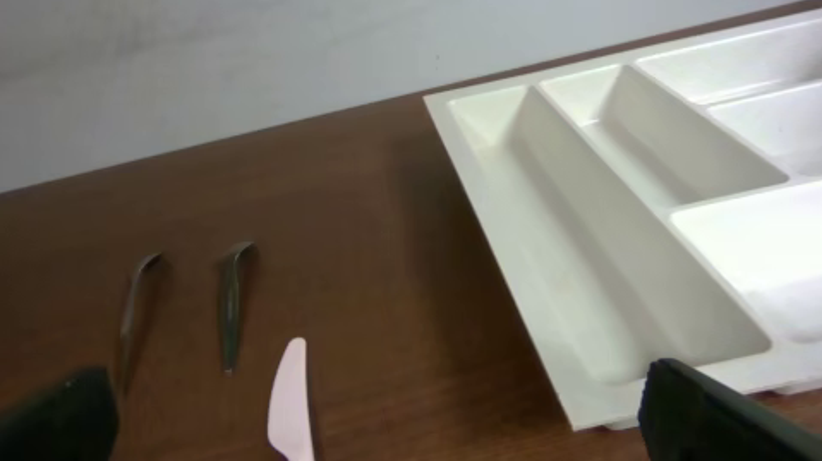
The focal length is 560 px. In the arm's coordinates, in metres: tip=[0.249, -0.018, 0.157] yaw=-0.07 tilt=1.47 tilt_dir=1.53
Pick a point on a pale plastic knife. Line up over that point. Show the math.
Pale plastic knife: at (287, 419)
Going straight down, the gripper lands: below the image
Offset right in the image ~ -0.082 m
Offset up in the image ~ 0.122 m
Image right, in the arm's axes = (cos(yaw), sin(yaw)) = (cos(-0.07), sin(-0.07)) = (0.998, -0.070)
Image up, in the arm's axes = (-sin(yaw), cos(yaw)) = (0.070, 0.998)
Move = offset right * image right + offset up * image up = -0.082 * (0.998, -0.070) + 0.122 * (0.070, 0.998) = (-0.073, 0.127) m
Target = tip + move = (0.249, -0.018) + (-0.073, 0.127) = (0.176, 0.109) m
Length of the move = sqrt((-0.073)**2 + 0.127**2) = 0.146 m
Already lined up (within 0.02 m)? 0.146 >= 0.02, so no
